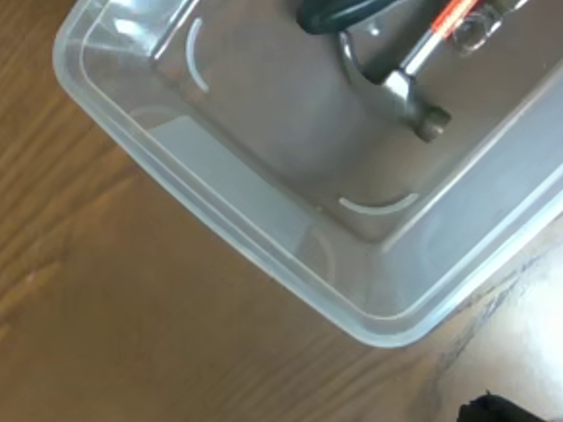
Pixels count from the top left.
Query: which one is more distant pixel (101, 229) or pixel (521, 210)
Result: pixel (101, 229)
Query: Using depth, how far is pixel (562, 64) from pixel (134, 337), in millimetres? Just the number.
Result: 263
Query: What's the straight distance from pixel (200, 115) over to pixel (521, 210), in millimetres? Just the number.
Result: 166
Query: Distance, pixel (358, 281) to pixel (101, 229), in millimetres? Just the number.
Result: 154
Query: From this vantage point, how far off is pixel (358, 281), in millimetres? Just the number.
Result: 294
